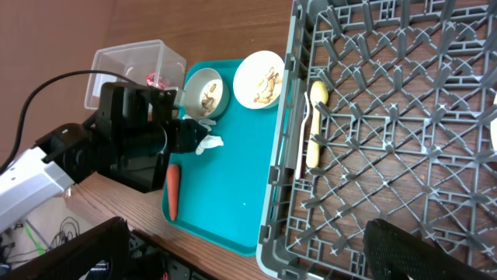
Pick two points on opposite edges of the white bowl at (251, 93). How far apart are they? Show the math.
True size ~ 11.9 cm
Opposite edges: (254, 108), (262, 50)
Size in pixels = sqrt((262 - 254)**2 + (108 - 50)**2) = 59 px
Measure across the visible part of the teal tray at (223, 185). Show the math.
True size ~ 41.5 cm
Opposite edges: (206, 239), (236, 59)
Size in pixels = sqrt((236 - 206)**2 + (239 - 59)**2) = 182 px
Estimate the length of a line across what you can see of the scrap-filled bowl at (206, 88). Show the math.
True size ~ 11.6 cm
Opposite edges: (206, 68), (206, 117)
Size in pixels = 117 - 68 = 49 px
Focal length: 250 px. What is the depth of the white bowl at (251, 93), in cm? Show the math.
Distance = focal length * true size / size in pixels = 250 * 11.9 / 59 = 50.4 cm
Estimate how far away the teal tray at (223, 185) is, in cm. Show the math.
Distance = focal length * true size / size in pixels = 250 * 41.5 / 182 = 57.0 cm
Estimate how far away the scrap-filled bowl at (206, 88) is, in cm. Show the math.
Distance = focal length * true size / size in pixels = 250 * 11.6 / 49 = 59.2 cm
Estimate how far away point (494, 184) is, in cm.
32.8
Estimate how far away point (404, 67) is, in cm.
40.6
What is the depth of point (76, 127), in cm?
37.1
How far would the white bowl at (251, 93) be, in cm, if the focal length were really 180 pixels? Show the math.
Distance = focal length * true size / size in pixels = 180 * 11.9 / 59 = 36.3 cm
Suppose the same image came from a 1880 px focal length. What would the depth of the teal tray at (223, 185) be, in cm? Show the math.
Distance = focal length * true size / size in pixels = 1880 * 41.5 / 182 = 428.7 cm
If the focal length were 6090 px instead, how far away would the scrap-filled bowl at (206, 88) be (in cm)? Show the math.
Distance = focal length * true size / size in pixels = 6090 * 11.6 / 49 = 1441.7 cm
